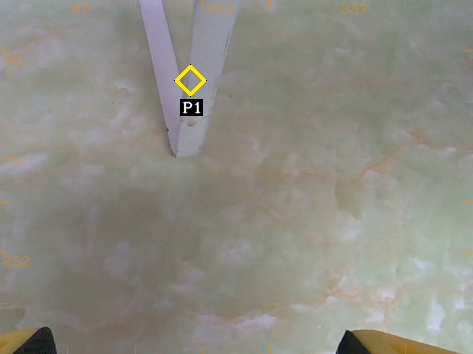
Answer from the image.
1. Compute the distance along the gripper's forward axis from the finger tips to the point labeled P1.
Close to 6.0 centimeters.
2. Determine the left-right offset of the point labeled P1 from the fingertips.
For the point labeled P1: 0.3 centimeters left.
